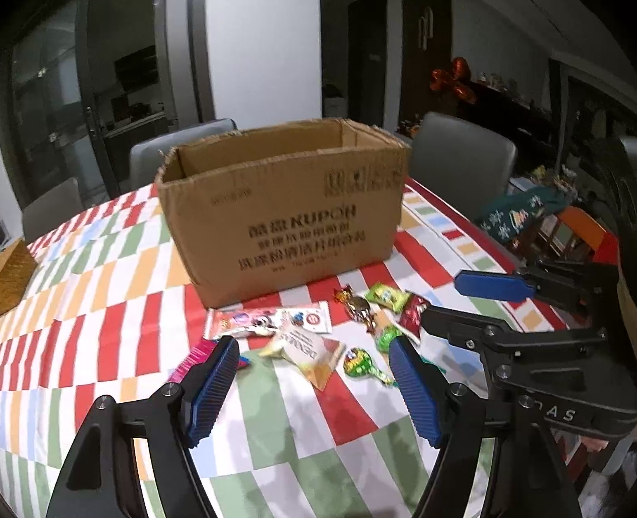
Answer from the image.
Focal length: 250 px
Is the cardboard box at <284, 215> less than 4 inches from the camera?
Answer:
nope
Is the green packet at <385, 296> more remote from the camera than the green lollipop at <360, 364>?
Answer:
yep
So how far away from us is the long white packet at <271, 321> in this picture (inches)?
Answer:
The camera is separated from the long white packet at <271, 321> by 9.5 inches.
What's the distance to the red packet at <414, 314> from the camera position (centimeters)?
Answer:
Measured from the camera, the red packet at <414, 314> is 23.5 centimeters away.
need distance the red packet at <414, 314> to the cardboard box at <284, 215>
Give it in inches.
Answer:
The Euclidean distance from the red packet at <414, 314> to the cardboard box at <284, 215> measures 6.1 inches.
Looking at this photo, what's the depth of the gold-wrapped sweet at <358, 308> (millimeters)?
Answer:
The distance between the lens and the gold-wrapped sweet at <358, 308> is 247 millimeters.
